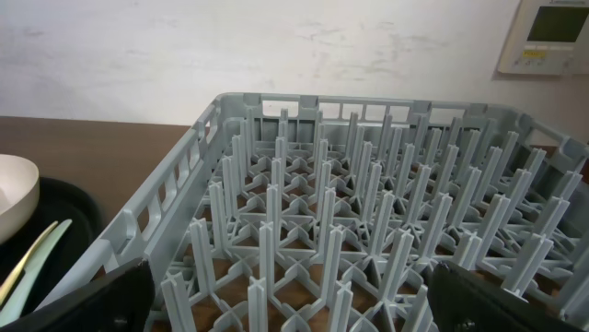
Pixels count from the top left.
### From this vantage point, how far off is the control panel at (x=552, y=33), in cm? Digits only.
50.4

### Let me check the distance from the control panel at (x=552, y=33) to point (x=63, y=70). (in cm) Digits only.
91.0

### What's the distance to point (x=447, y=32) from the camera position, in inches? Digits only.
20.8

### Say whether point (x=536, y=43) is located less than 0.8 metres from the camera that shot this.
yes

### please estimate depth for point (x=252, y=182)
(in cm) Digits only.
42.5

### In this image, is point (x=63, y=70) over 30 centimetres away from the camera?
yes

